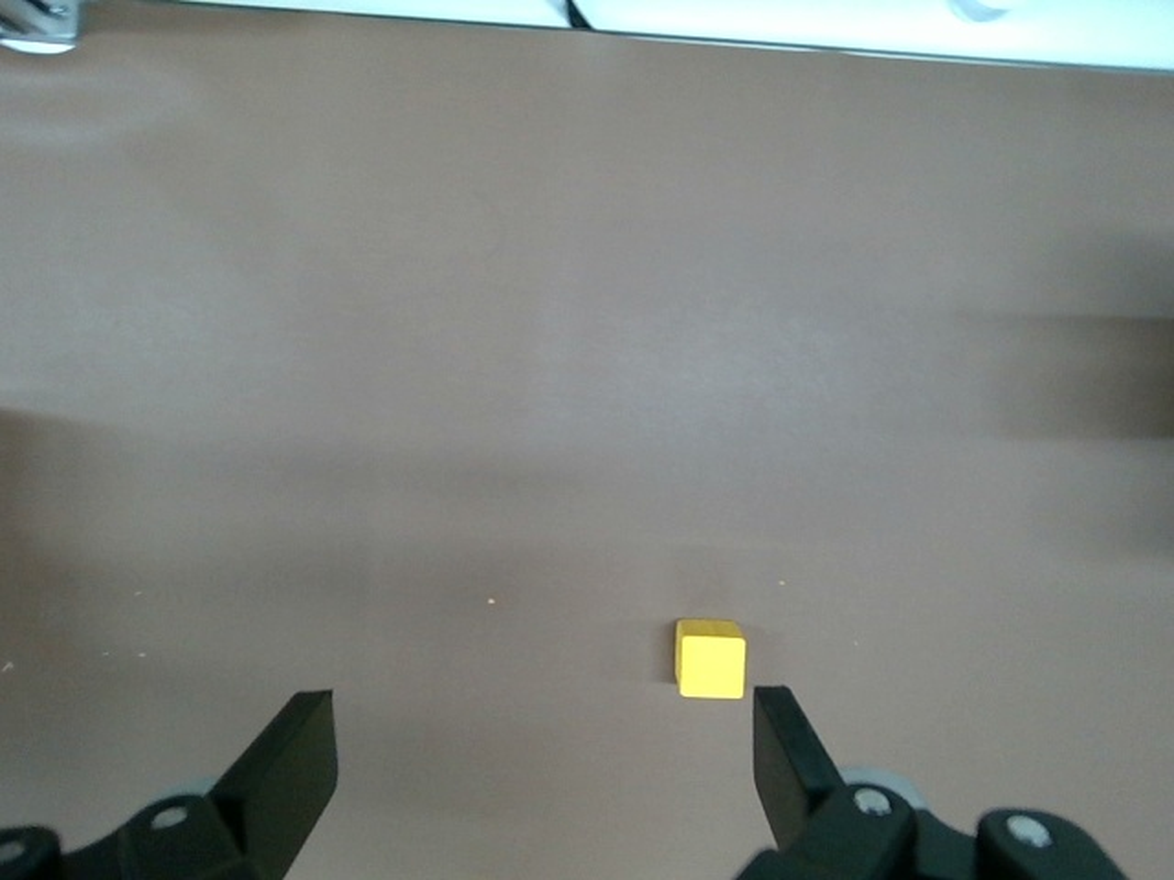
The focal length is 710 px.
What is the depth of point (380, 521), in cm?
61.1
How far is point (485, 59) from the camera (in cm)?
59.0
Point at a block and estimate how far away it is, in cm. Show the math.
Position in the image: (710, 659)
Edge pixels: (709, 618), (709, 699)
Size in pixels = 699 - 618 = 81 px
Physical size ≈ 6.4 cm
Depth = focal length × physical size / size in pixels = 710 × 6.4 / 81 = 56.1 cm
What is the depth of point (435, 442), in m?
0.606
